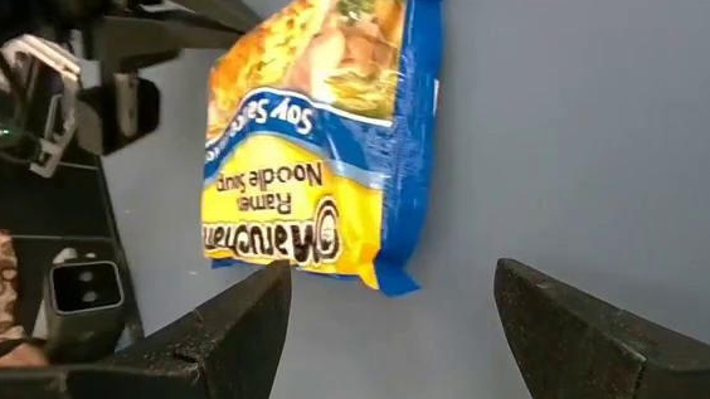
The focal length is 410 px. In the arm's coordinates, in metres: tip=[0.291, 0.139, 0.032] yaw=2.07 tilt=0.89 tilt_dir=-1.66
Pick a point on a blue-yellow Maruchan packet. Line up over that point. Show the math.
Blue-yellow Maruchan packet: pixel (325, 83)
Spot straight below the gripper: (474, 277)
Error right in the image ≈ -0.037 m
Error up in the image ≈ 0.066 m
Image right, in the arm's axes = (cos(yaw), sin(yaw)) = (cos(2.07), sin(2.07)) = (-0.479, 0.878)
Image up, in the arm's axes = (-sin(yaw), cos(yaw)) = (-0.878, -0.479)
Move = error right × image right + error up × image up = -0.037 × (-0.479, 0.878) + 0.066 × (-0.878, -0.479) = (-0.040, -0.064) m
Target = tip + move = (0.291, 0.139) + (-0.040, -0.064) = (0.251, 0.075) m
Distance to move = √((-0.040)² + (-0.064)²) = 0.075 m
Already lined up (within 0.02 m)? 0.075 ≥ 0.02, so no
